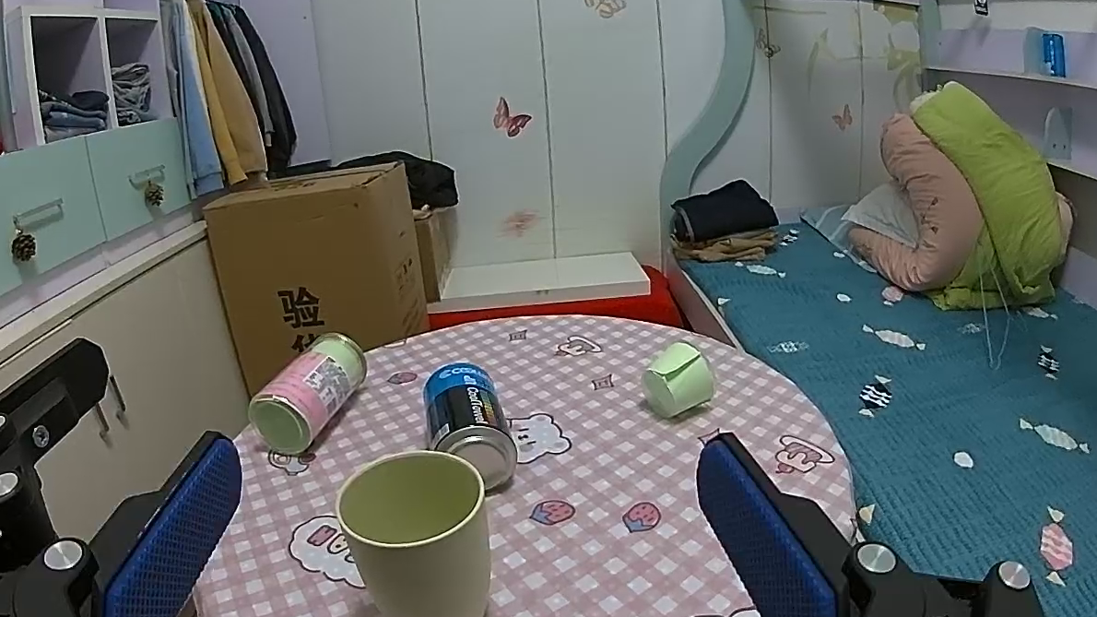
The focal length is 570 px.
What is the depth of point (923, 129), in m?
1.202
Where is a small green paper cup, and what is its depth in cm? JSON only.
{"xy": [678, 381], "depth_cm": 46.5}
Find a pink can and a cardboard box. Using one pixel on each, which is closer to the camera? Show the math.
Pink can: at (309, 399), depth ≈ 50.1 cm
Cardboard box: at (318, 270), depth ≈ 128.2 cm
Compare the depths: 50.1 < 128.2
Closer to the camera: pink can
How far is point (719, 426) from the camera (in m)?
0.460
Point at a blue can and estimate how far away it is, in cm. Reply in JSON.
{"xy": [470, 422], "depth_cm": 41.6}
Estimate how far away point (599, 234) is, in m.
1.943
